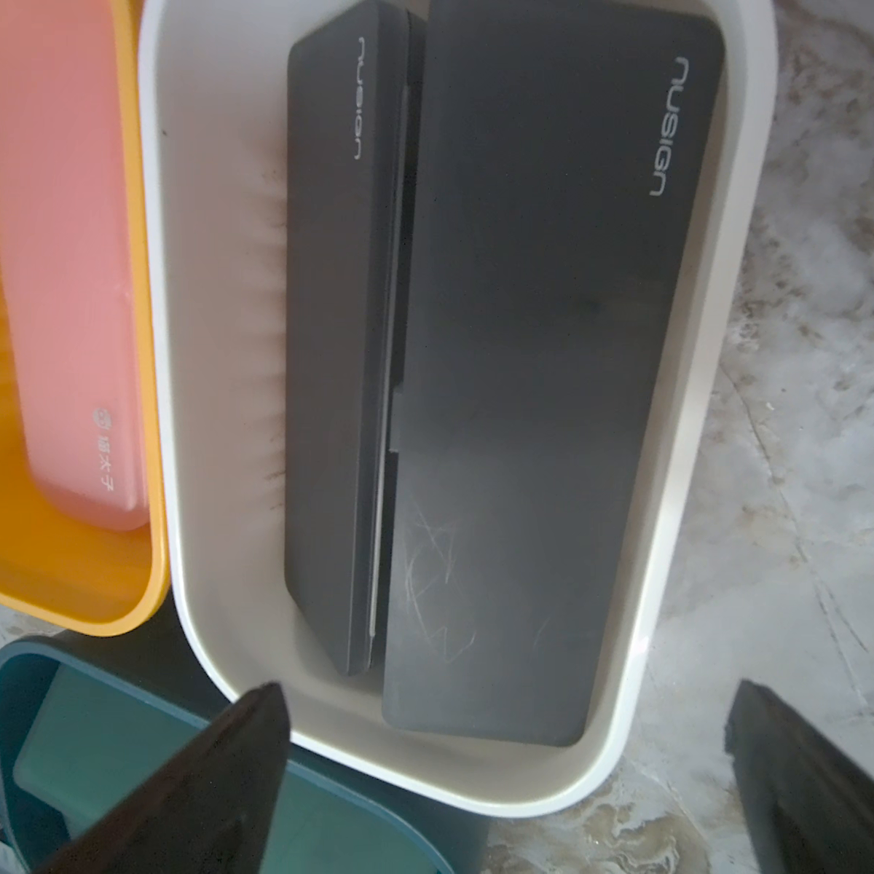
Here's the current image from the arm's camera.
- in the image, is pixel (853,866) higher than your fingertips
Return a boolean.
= False
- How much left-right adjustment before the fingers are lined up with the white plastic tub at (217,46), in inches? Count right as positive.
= -3.4
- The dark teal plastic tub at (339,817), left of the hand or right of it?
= left
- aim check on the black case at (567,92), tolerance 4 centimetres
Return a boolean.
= False
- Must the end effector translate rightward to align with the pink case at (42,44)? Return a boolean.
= False
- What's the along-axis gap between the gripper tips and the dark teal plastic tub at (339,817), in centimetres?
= 5.0
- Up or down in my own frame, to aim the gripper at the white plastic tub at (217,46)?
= up
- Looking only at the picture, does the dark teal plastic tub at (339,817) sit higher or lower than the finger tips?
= Lower
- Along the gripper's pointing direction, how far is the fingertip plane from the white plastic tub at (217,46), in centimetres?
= 11.1
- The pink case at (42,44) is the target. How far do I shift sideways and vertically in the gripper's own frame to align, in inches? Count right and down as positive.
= [-7.2, -5.1]
